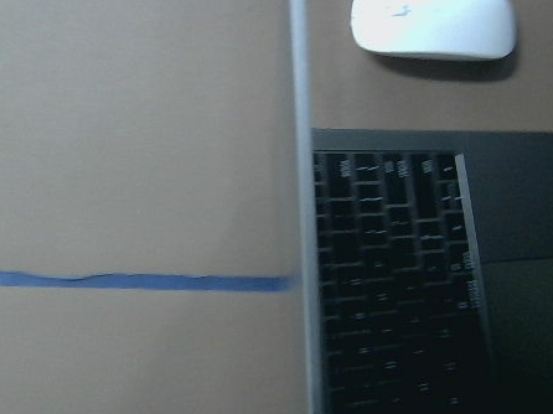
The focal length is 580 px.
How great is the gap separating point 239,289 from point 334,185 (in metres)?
0.089

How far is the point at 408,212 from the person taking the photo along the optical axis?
0.367 m

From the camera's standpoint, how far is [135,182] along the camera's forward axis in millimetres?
372

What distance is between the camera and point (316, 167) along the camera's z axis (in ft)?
1.210

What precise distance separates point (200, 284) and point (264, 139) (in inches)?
4.11

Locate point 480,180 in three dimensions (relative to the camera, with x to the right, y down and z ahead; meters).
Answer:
(0.133, -0.017, 0.378)

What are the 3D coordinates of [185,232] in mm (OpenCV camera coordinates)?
(-59, 16, 369)

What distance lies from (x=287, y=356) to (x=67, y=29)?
0.858 ft

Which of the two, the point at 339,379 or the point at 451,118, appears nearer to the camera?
the point at 339,379

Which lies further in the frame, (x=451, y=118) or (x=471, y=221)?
(x=451, y=118)

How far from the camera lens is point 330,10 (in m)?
0.405

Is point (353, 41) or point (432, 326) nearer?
point (432, 326)

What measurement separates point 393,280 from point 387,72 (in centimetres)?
14.5

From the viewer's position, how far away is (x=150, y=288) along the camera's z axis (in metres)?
0.362

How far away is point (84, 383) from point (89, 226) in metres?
0.096

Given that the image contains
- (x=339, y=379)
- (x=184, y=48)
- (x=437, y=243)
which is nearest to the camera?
(x=339, y=379)

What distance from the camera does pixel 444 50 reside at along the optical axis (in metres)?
0.383

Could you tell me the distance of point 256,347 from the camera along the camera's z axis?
1.182ft

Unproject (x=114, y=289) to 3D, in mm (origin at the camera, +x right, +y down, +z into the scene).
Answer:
(-101, 52, 360)

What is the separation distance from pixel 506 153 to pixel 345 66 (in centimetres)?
12.2

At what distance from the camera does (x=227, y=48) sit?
394 mm

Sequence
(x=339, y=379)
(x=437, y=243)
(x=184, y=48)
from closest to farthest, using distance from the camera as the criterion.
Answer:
1. (x=339, y=379)
2. (x=437, y=243)
3. (x=184, y=48)

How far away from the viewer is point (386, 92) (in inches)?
15.62
